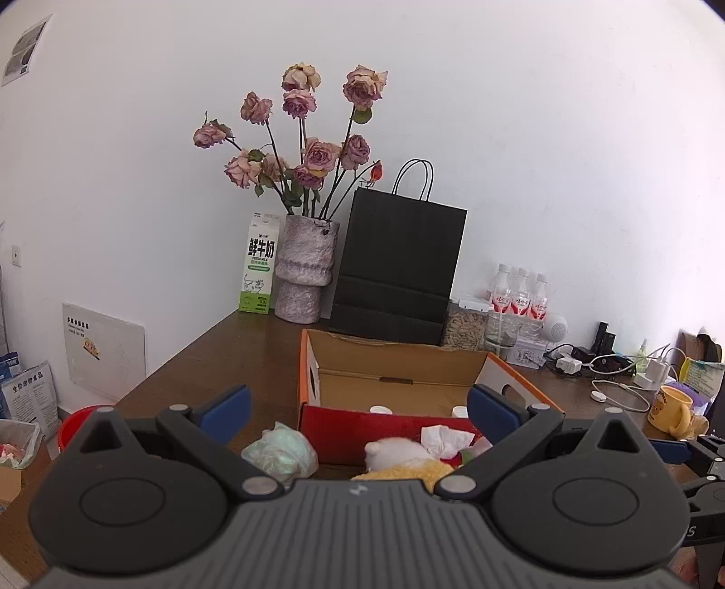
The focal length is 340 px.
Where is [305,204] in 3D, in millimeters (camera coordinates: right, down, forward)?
(-117, -211, 696)

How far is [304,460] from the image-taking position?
0.265 meters

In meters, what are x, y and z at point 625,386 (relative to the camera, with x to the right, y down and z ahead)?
(0.722, 0.226, 0.691)

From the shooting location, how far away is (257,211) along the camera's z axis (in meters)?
0.824

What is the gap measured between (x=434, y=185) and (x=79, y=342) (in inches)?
50.72

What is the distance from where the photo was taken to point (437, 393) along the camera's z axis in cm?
53.8

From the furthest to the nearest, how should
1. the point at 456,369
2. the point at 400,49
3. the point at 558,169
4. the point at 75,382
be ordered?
the point at 75,382
the point at 558,169
the point at 400,49
the point at 456,369

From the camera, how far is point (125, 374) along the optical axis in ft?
3.042

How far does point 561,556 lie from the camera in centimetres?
3.5

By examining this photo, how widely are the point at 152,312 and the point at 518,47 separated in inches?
53.63

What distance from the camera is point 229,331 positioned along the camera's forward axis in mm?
635

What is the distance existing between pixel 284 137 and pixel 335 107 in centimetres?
15.2

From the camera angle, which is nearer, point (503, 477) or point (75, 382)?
point (503, 477)

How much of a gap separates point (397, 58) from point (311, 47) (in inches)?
9.31

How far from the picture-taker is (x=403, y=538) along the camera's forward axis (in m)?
0.045

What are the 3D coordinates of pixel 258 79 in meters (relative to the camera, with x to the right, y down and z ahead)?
(-0.276, -0.609, 0.748)

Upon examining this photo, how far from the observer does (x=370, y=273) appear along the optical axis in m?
0.743

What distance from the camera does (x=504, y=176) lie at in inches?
31.39

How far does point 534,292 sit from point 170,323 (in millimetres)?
1034

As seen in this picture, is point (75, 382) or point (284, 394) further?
point (75, 382)

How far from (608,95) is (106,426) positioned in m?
1.312

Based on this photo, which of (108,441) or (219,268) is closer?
(108,441)

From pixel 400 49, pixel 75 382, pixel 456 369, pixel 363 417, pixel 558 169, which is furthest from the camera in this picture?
pixel 75 382
